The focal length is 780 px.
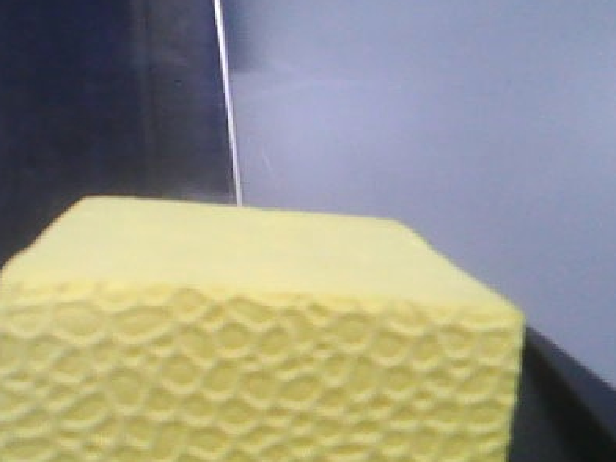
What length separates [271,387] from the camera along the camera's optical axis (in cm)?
8.5

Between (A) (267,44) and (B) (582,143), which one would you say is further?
(B) (582,143)

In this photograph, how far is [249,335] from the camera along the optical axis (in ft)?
0.27

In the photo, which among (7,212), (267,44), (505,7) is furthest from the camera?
(505,7)

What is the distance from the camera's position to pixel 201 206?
0.12 metres

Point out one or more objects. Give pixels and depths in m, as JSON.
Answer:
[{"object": "yellow foam block", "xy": [252, 396], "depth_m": 0.085}]

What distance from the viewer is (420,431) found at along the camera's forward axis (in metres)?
0.09

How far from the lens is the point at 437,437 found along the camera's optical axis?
0.09 meters

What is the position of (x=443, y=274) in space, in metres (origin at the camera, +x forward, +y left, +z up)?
(0.100, -0.017, -0.005)

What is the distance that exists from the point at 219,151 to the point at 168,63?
41 mm

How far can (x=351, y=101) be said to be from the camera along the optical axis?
101.7cm

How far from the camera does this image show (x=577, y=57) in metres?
1.16

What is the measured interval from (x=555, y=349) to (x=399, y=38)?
3.086 feet

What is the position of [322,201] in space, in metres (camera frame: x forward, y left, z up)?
(1.083, -0.020, 0.041)

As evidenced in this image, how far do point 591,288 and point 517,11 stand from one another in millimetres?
400

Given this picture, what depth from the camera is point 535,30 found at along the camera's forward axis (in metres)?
1.14

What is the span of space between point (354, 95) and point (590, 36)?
402mm

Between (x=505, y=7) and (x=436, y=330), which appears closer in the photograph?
(x=436, y=330)
